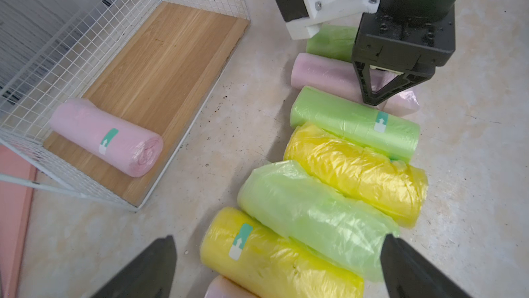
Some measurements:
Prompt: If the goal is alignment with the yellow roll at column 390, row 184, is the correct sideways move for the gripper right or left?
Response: Right.

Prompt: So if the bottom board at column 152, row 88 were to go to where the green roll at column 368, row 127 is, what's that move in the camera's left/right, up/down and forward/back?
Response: 0.270 m right, then 0.048 m down, then 0.108 m back.

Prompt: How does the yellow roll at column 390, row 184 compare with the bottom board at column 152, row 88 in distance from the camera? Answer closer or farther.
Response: Closer.

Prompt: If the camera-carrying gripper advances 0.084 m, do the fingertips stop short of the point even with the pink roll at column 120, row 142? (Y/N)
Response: Y.

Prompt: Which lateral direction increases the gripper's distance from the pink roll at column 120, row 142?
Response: Right.

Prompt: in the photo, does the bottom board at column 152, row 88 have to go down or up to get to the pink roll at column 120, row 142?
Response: Down.

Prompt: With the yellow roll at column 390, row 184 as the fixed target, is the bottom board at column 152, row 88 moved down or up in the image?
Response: Down.

